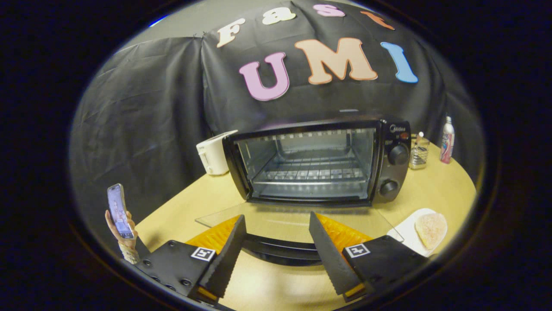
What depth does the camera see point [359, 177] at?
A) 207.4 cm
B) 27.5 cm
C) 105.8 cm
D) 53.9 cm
B
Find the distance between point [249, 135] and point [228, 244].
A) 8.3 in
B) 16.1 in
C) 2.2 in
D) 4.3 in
A
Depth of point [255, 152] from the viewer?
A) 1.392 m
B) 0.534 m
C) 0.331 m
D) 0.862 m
C
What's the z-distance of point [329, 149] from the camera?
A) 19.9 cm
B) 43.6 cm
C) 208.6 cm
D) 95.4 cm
B
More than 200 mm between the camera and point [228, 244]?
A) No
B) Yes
A
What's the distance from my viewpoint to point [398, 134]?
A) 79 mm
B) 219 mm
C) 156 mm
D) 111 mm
C
